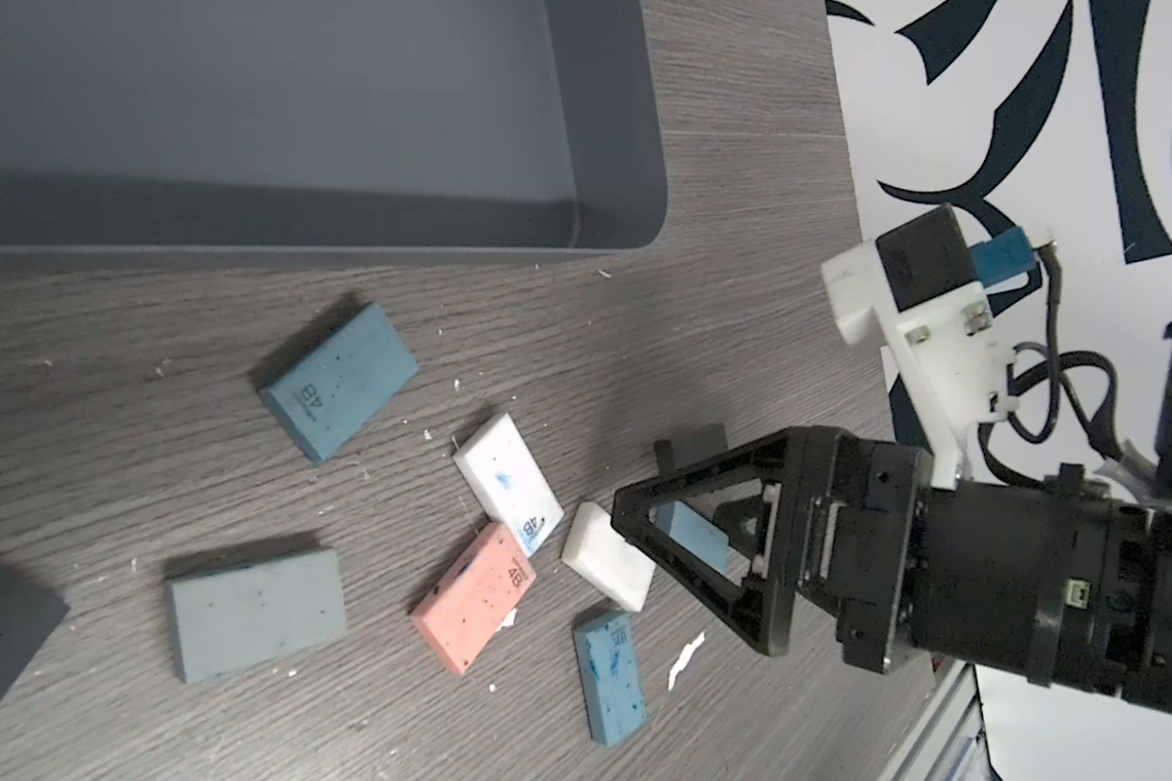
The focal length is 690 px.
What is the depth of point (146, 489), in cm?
17.7
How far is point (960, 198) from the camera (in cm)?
50.2
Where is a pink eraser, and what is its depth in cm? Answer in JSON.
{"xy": [476, 596], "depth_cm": 23.6}
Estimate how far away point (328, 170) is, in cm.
21.3
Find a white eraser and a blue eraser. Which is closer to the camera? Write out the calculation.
White eraser: pixel (507, 483), depth ≈ 25.0 cm
Blue eraser: pixel (337, 393), depth ≈ 20.5 cm
Depths: 20.5 < 25.0
Closer: blue eraser
